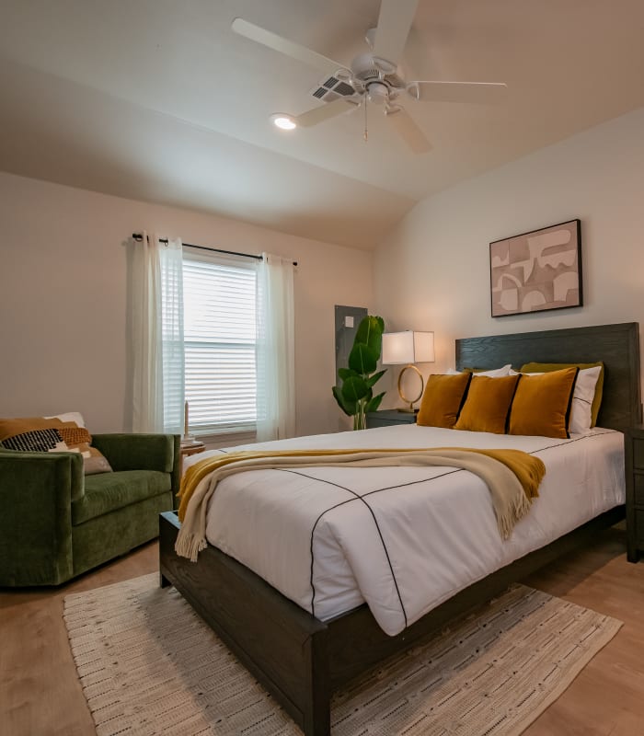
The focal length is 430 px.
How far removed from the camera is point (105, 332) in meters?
3.36

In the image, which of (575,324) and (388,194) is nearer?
(575,324)

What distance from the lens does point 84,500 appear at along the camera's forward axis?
2.27 m

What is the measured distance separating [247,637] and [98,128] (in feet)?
10.2

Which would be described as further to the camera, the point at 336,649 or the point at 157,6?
the point at 157,6

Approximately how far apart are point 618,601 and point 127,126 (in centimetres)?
388

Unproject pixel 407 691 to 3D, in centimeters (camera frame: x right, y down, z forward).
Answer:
(28, 107, 143)

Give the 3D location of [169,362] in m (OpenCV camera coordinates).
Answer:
(-1.25, -0.04, 3.55)

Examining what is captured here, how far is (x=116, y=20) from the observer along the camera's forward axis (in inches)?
85.7

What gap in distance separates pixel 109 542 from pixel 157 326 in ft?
5.54

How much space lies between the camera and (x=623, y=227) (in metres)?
2.98

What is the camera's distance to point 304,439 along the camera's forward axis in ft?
8.63

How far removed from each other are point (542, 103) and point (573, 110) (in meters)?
0.27

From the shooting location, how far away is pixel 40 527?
2146 millimetres

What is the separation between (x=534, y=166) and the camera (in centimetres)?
348

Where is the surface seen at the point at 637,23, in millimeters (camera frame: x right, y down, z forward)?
(1611, -1761, 2213)

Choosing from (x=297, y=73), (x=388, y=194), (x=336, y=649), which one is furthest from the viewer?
(x=388, y=194)

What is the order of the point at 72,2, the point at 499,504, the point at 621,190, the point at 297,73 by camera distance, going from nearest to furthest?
1. the point at 499,504
2. the point at 72,2
3. the point at 297,73
4. the point at 621,190

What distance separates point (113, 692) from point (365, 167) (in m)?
3.76

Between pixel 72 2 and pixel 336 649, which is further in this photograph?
pixel 72 2

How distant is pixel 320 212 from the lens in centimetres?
423

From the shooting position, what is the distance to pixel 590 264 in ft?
10.3

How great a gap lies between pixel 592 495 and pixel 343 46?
273 centimetres
